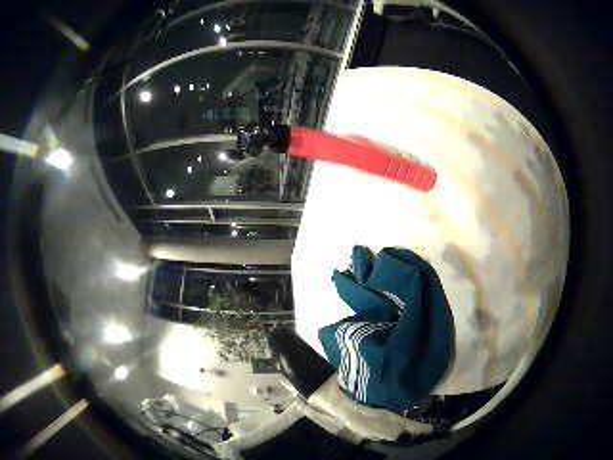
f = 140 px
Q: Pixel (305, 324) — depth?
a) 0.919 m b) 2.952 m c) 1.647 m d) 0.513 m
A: a)
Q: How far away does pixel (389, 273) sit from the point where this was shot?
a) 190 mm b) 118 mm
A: a)
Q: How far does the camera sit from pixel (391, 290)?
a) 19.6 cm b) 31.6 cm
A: a)
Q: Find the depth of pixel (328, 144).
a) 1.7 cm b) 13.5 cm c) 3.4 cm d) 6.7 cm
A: b)
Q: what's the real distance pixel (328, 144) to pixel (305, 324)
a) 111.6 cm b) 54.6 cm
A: a)
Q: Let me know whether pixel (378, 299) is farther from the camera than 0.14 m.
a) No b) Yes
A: b)
